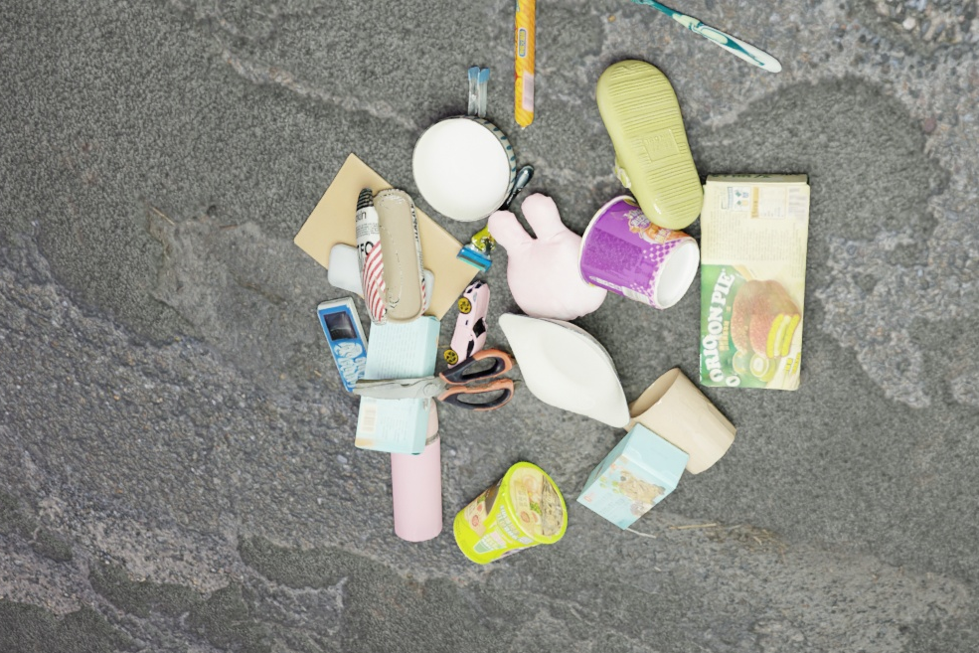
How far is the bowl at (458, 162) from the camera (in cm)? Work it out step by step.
Edge pixels: (464, 116), (464, 221)
Real size ≈ 12.1 cm
Size in pixels = 221 - 116 = 105 px
Focal length ≈ 910 px
Depth = focal length · real size / size in pixels = 910 · 12.1 / 105 = 104.9 cm
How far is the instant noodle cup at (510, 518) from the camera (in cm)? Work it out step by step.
Edge pixels: (468, 557), (554, 482)
Real size ≈ 15.2 cm
Size in pixels = √((554 - 468)² + (557 - 482)²) = 114 px
Depth = focal length · real size / size in pixels = 910 · 15.2 / 114 = 121.3 cm
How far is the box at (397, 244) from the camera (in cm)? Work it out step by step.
Edge pixels: (382, 190), (398, 321)
Real size ≈ 15.8 cm
Size in pixels = √((398 - 382)² + (321 - 190)²) = 132 px
Depth = focal length · real size / size in pixels = 910 · 15.8 / 132 = 108.9 cm
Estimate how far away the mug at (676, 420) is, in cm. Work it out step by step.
Edge pixels: (646, 388), (717, 461)
Real size ≈ 12.4 cm
Size in pixels = √((717 - 646)² + (461 - 388)²) = 102 px
Depth = focal length · real size / size in pixels = 910 · 12.4 / 102 = 110.6 cm
